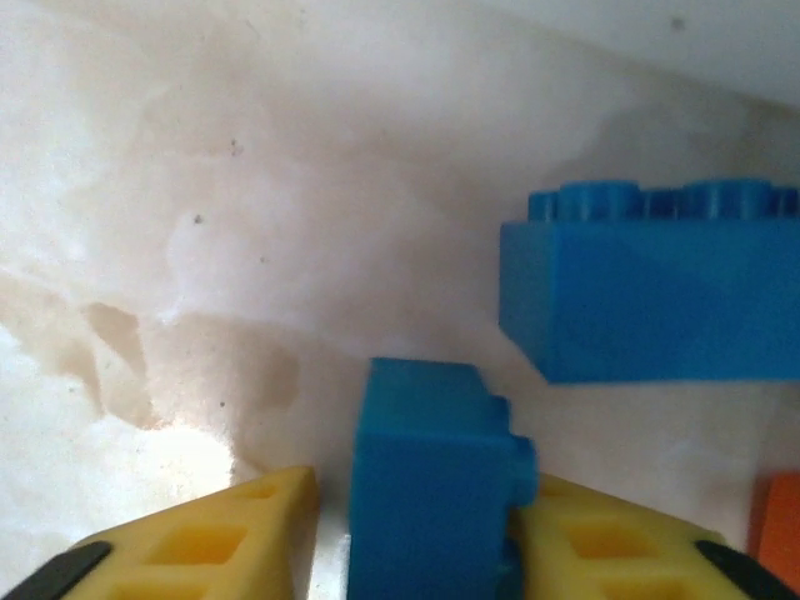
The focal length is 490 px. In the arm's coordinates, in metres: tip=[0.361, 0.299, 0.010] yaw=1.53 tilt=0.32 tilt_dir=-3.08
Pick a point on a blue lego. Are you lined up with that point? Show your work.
Blue lego: pixel (425, 438)
Spot straight below the gripper: (403, 491)
Gap right in the picture ≈ 0.004 m
Gap up in the picture ≈ 0.024 m
Picture right, in the arm's axes = (cos(yaw), sin(yaw)) = (cos(1.53), sin(1.53)) = (0.041, 0.999)
Picture up, in the arm's axes = (-sin(yaw), cos(yaw)) = (-0.999, 0.041)
Move = gap right · picture right + gap up · picture up = 0.004 · (0.041, 0.999) + 0.024 · (-0.999, 0.041) = (-0.024, 0.005) m
Target = tip + move = (0.361, 0.299) + (-0.024, 0.005) = (0.337, 0.304) m
Length of the move = √((-0.024)² + 0.005²) = 0.025 m
Lined up (within 0.02 m)? 0.025 ≥ 0.02, so no
